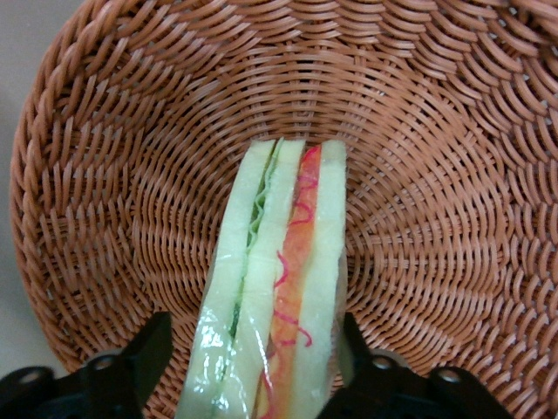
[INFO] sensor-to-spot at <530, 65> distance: 126 millimeters.
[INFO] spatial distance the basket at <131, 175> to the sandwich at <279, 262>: 118 millimeters.
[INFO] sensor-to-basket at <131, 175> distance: 198 millimeters.
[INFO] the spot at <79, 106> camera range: 156 millimeters.
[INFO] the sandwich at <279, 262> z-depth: 130 millimeters.
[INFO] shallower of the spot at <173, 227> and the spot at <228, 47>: The spot at <228, 47>.
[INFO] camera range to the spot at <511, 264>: 175 millimeters.
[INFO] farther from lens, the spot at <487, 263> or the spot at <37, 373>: The spot at <487, 263>.
